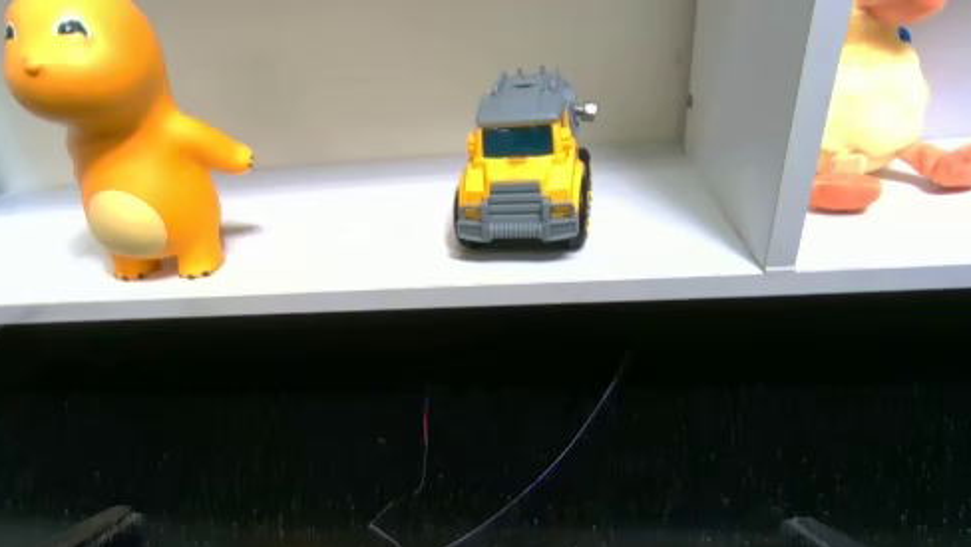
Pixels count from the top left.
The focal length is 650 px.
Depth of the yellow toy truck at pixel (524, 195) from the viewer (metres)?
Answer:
0.285m
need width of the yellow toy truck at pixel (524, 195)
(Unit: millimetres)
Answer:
57mm
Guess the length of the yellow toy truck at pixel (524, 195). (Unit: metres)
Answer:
0.080m
